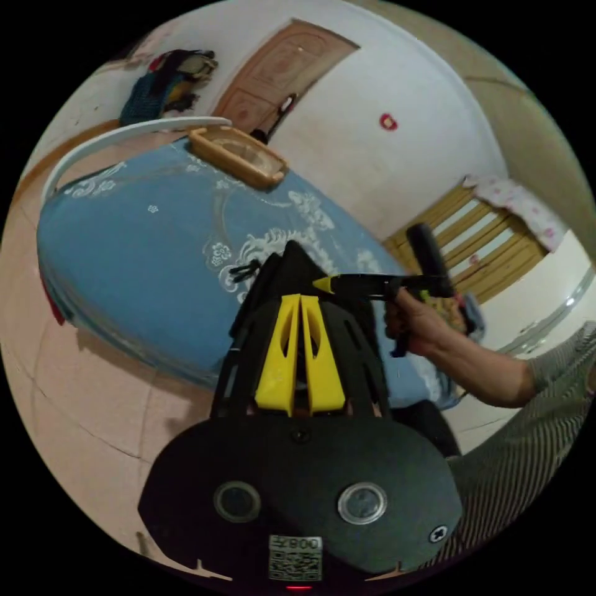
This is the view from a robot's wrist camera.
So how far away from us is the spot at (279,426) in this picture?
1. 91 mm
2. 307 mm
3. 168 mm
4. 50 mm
4.
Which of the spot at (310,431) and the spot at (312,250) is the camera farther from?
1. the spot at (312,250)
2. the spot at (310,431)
1.
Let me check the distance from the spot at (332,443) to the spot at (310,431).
8 mm
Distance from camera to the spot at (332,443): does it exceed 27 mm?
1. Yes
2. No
1.
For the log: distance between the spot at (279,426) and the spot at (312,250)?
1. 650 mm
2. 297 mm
1.
